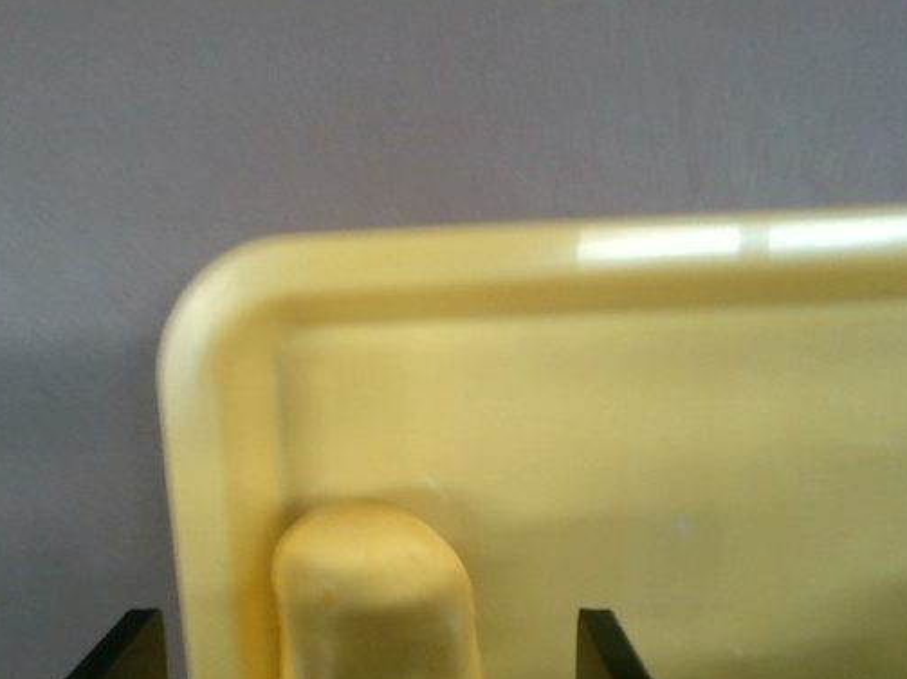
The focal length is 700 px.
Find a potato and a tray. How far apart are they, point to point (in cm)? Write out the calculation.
Potato: pixel (375, 656), depth: about 18.9 cm
Tray: pixel (702, 418), depth: about 21.8 cm
Difference in the image plane: about 11.9 cm
Depth difference = 21.8 - 18.9 = 2.9 cm
Distance = sqrt(difference in the image plane^2 + depth difference^2) = sqrt(11.9^2 + 2.9^2) = 12.2 cm
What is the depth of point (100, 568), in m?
0.23
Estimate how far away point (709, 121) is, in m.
0.21
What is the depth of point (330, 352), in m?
0.22
